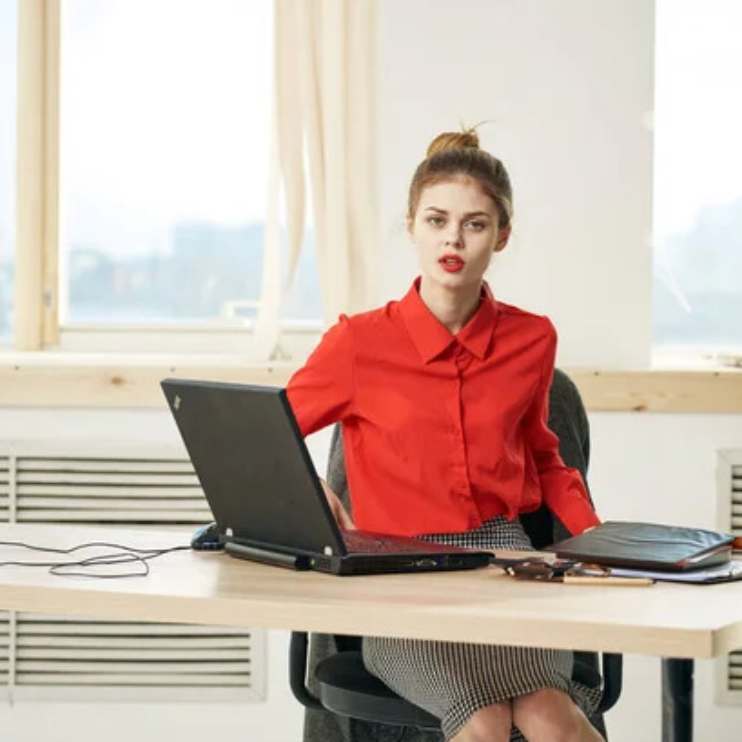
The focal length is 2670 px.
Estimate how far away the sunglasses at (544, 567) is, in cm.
351.9
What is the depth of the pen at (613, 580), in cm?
347.2
